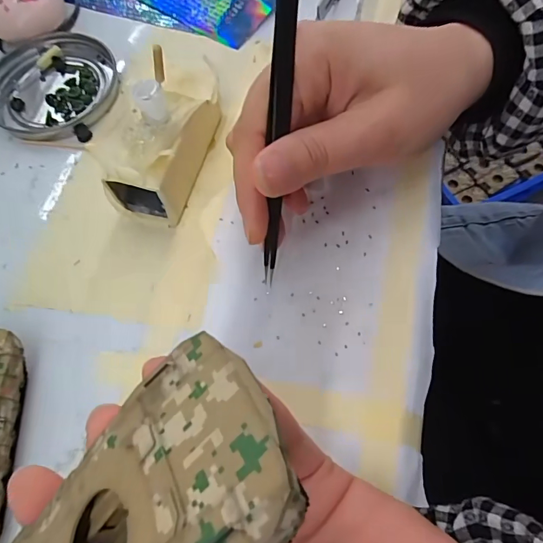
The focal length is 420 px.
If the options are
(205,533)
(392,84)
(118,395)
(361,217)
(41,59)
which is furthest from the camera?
(41,59)

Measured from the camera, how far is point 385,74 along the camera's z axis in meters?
0.166

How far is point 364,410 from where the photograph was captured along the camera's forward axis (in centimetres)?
17.3

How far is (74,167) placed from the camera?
9.53 inches

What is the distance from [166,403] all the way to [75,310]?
13.1 centimetres

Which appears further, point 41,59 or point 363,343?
point 41,59

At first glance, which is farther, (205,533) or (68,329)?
(68,329)

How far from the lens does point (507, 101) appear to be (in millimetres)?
209

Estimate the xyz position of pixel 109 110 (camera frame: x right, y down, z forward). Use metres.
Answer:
(-0.097, -0.096, 0.256)

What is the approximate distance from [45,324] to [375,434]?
161mm

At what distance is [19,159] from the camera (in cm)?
24.7

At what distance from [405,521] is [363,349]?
0.070m

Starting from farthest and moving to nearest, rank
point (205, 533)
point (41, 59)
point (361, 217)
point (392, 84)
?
point (41, 59) > point (361, 217) > point (392, 84) > point (205, 533)

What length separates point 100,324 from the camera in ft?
0.661

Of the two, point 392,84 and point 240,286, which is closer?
point 392,84

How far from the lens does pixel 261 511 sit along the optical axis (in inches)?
2.77

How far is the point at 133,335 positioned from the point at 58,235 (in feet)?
0.242

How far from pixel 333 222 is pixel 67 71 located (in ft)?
0.657

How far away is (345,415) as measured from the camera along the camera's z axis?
0.172 metres

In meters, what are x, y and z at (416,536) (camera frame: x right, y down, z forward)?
(0.047, 0.085, 0.131)

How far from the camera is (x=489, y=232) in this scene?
0.373m

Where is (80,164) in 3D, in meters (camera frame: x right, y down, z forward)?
(-0.108, -0.061, 0.243)

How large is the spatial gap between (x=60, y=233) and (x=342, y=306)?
0.152 meters
